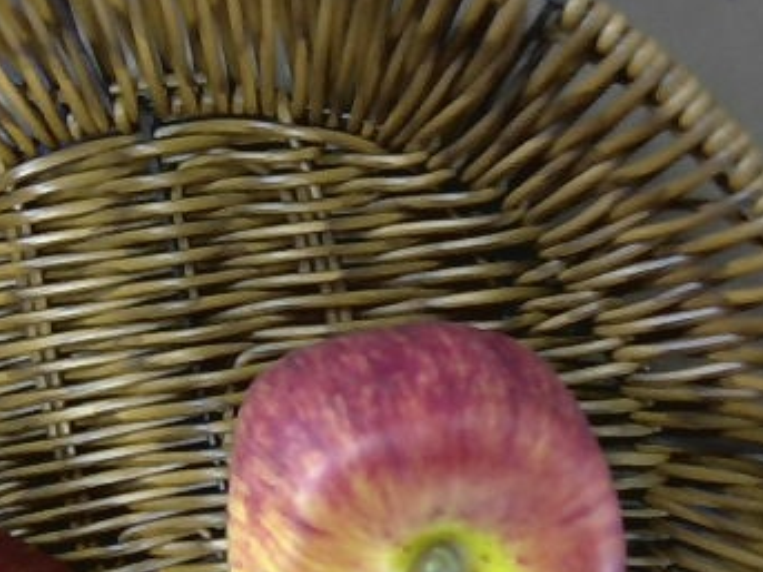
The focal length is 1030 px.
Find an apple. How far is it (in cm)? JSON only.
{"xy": [425, 544], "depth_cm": 15.3}
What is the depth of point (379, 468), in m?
0.15
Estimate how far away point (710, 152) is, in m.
0.18
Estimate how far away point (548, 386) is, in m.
0.16
